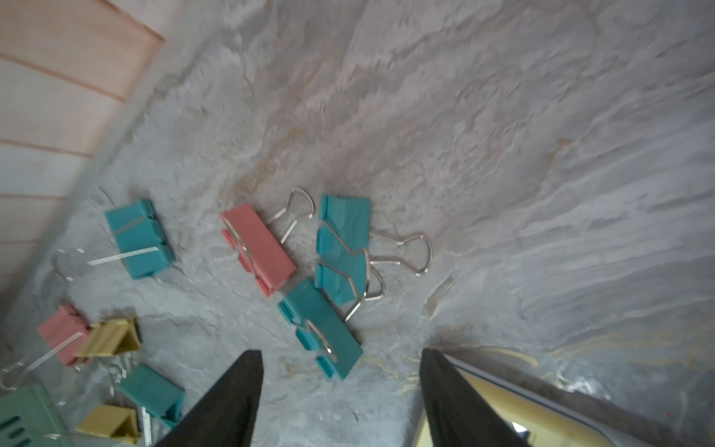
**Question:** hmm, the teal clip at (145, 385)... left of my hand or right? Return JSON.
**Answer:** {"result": "left"}

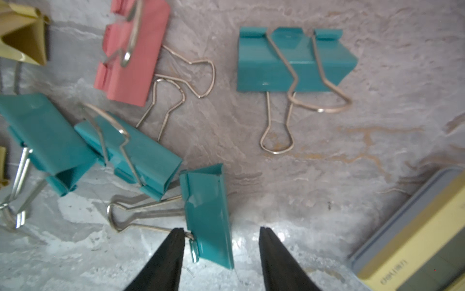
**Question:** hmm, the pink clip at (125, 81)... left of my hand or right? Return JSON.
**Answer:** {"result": "left"}

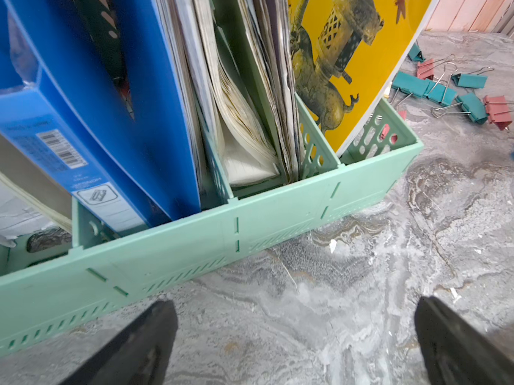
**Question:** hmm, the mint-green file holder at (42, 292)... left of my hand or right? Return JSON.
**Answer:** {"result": "left"}

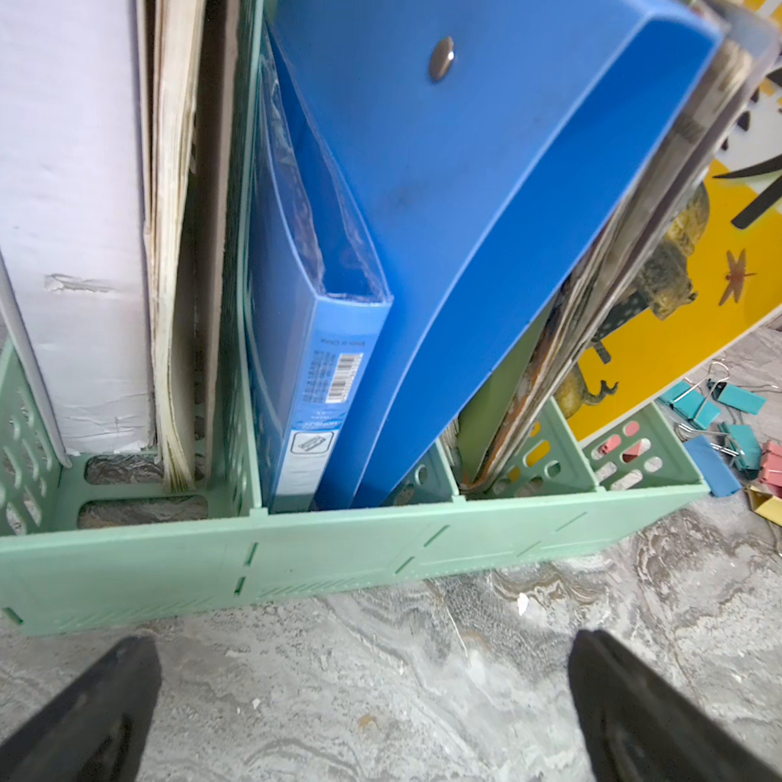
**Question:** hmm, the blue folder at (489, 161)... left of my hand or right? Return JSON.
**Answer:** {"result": "right"}

